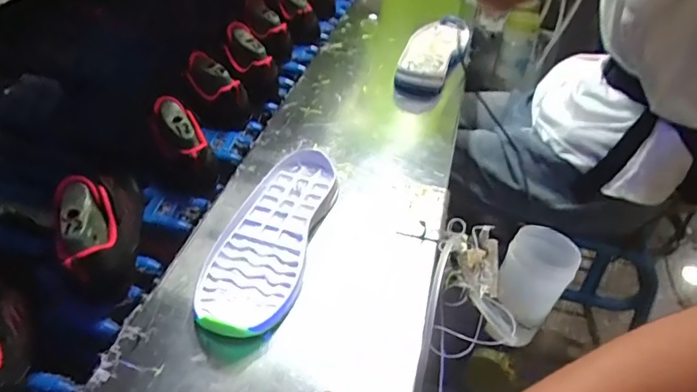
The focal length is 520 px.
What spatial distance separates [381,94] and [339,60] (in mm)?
108

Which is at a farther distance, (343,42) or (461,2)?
(461,2)

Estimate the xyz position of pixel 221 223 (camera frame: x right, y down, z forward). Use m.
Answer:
(-0.128, 0.028, 0.526)

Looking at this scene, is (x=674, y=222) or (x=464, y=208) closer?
(x=464, y=208)

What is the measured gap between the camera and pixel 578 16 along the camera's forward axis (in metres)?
1.079

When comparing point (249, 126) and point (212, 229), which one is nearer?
point (212, 229)

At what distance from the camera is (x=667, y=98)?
723 millimetres

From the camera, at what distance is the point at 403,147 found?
0.660 metres

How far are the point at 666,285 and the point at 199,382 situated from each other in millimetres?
1388

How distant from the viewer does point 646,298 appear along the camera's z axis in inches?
34.83

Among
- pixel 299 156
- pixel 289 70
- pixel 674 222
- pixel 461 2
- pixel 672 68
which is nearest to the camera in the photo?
pixel 299 156

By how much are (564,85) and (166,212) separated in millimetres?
646

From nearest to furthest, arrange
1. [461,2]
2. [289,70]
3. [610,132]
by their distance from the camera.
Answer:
[610,132] < [289,70] < [461,2]

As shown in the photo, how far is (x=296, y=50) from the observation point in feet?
2.948

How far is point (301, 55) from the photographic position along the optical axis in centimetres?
90.8

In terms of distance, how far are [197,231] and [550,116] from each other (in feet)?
1.975

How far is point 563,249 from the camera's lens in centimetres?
55.7

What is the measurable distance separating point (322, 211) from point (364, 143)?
0.479 ft

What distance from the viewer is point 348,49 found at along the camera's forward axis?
2.773 ft

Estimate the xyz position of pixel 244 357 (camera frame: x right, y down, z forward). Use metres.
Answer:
(-0.084, 0.131, 0.423)

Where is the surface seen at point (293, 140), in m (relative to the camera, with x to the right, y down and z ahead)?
(-0.068, -0.069, 0.650)

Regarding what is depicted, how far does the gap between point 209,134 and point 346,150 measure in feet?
0.632

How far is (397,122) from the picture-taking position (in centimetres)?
71.2
